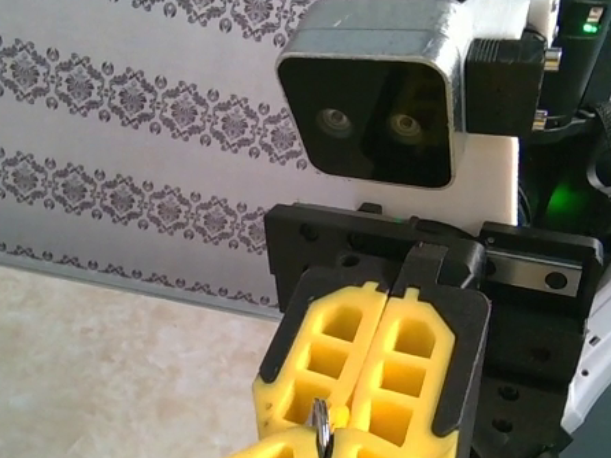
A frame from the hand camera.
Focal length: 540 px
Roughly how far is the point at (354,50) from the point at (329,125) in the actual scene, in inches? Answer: approx. 0.9 in
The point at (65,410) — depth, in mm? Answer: approx. 483 mm
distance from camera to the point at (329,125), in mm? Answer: approx. 138 mm
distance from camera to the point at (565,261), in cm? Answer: approx. 15.2 cm
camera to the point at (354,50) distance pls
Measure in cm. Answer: approx. 12.0 cm
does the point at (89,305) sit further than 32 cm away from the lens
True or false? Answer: true
